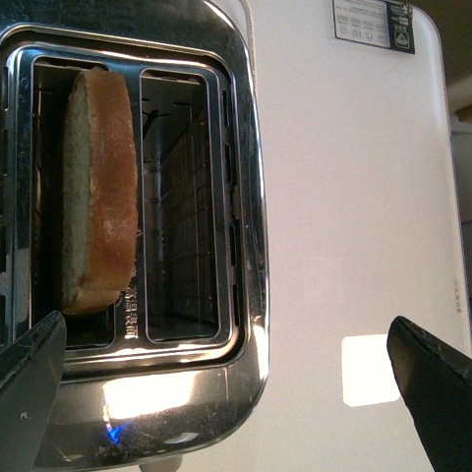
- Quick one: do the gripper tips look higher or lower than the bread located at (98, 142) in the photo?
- lower
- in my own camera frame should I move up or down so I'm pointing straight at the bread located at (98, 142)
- up
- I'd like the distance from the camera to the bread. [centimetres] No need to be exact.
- approx. 15 cm
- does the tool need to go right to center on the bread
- no
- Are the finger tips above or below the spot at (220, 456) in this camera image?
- above
